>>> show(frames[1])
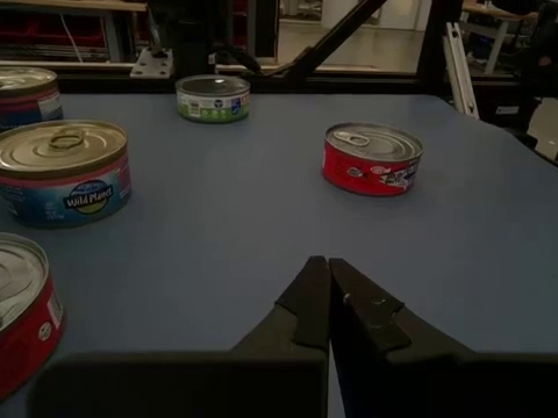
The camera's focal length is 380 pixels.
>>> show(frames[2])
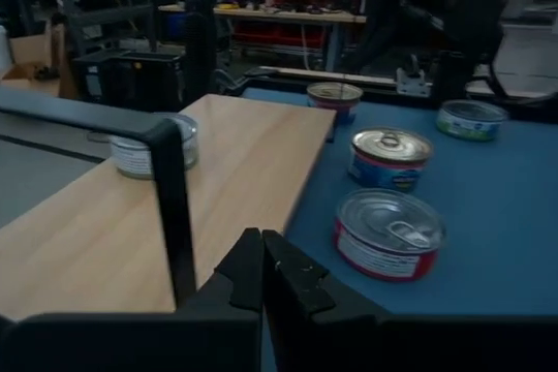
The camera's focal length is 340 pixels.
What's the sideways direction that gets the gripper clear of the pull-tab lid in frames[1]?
right
